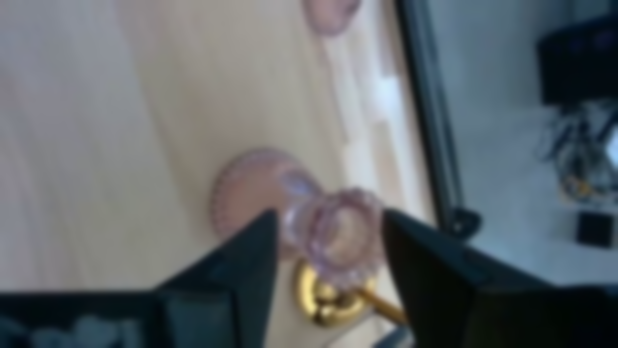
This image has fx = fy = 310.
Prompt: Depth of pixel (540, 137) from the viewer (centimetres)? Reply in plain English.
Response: About 233 cm from the camera.

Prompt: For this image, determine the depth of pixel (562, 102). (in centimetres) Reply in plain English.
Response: Maybe 223 cm.

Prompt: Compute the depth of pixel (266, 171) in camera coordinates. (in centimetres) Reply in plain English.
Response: Maybe 18 cm.

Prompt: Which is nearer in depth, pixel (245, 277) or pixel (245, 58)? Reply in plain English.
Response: Pixel (245, 277) is the nearer one.

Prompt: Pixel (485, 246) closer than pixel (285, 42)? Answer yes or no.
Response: No

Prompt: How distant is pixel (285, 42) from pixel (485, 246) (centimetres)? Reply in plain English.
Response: roughly 229 cm

